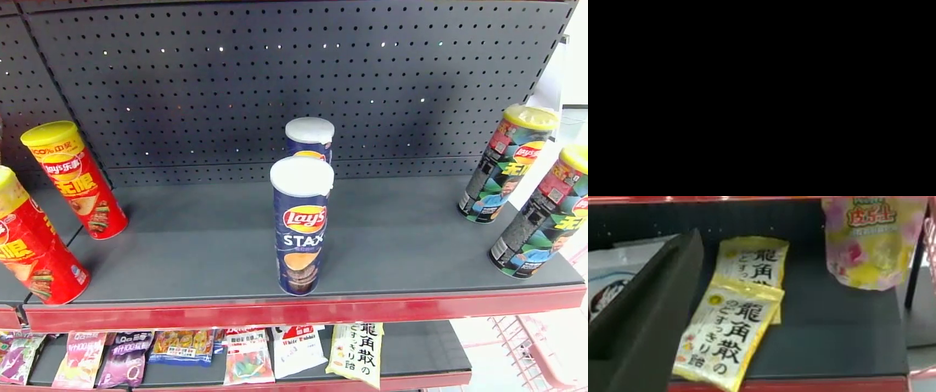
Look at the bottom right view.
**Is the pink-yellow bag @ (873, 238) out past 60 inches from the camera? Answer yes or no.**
No

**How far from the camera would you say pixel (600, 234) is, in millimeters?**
About 818 millimeters

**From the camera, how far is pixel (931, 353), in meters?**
About 1.120 meters

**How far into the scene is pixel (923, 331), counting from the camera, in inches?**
About 45.3 inches

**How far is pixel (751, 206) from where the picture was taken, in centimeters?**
About 73.2 centimeters

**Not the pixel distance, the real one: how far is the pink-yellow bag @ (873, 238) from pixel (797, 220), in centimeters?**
About 16.5 centimeters

